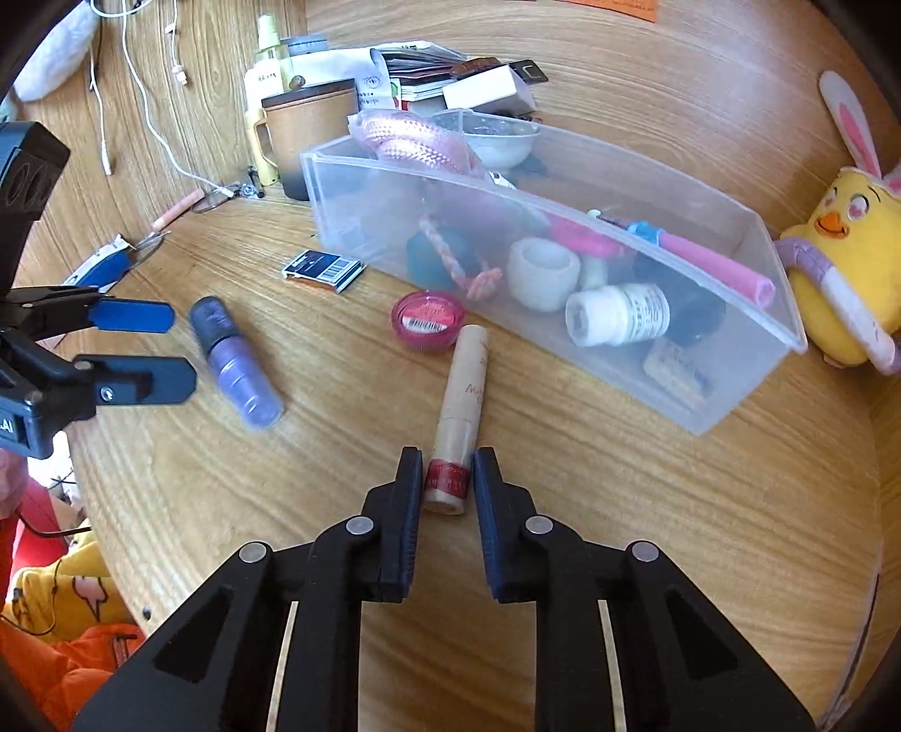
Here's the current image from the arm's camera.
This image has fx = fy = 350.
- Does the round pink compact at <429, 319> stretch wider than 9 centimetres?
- Nope.
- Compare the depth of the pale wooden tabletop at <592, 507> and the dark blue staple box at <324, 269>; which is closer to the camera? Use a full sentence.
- Between the dark blue staple box at <324, 269> and the pale wooden tabletop at <592, 507>, the nearer to the camera turns out to be the pale wooden tabletop.
